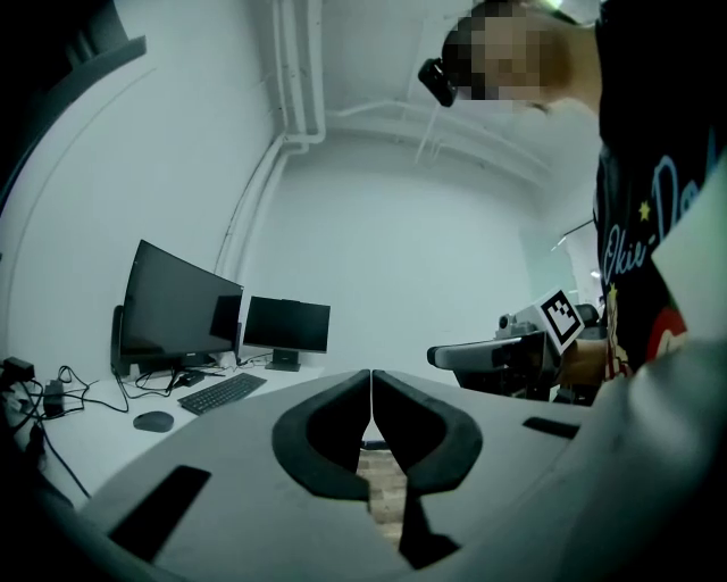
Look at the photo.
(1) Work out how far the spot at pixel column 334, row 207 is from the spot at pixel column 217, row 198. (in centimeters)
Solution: 101.0
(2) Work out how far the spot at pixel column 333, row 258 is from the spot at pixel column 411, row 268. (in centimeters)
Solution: 71.4
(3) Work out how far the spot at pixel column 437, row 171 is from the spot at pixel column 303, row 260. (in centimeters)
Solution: 211.6
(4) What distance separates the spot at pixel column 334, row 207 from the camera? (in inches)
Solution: 61.2
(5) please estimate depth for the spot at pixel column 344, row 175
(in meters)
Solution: 1.681
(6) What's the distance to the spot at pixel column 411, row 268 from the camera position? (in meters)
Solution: 1.547
